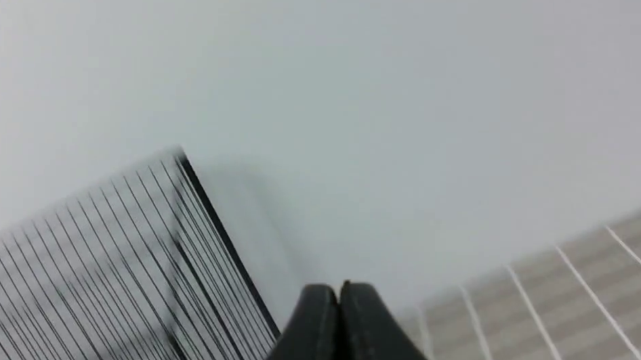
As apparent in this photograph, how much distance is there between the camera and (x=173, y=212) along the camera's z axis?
22.86 inches

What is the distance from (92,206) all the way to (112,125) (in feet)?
0.273

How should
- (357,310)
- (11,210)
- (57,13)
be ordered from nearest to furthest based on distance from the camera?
1. (357,310)
2. (57,13)
3. (11,210)

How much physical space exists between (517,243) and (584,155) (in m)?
0.103

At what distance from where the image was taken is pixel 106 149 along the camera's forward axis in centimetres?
57.1

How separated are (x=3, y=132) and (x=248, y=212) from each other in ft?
0.769

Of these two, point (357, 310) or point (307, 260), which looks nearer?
point (357, 310)

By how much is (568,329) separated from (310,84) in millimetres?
295

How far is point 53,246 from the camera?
59.9 cm

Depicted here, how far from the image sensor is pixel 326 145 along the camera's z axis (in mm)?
567

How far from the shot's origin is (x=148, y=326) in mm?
619

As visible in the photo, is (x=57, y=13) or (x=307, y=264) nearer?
(x=57, y=13)

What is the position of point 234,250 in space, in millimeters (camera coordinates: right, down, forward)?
(-81, 66, 581)

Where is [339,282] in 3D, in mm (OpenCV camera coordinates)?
(19, 102, 611)

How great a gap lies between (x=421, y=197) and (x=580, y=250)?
0.512 ft

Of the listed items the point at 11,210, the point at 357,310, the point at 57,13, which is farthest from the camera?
the point at 11,210

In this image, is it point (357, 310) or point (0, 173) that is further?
point (0, 173)

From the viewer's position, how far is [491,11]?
1.732ft

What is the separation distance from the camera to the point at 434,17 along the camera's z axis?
0.531m

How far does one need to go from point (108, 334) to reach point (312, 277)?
0.703 feet

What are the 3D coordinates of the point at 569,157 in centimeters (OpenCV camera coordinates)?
(22.8, -2.1, 56.6)

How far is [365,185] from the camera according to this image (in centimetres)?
58.0

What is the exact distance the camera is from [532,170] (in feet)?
1.877
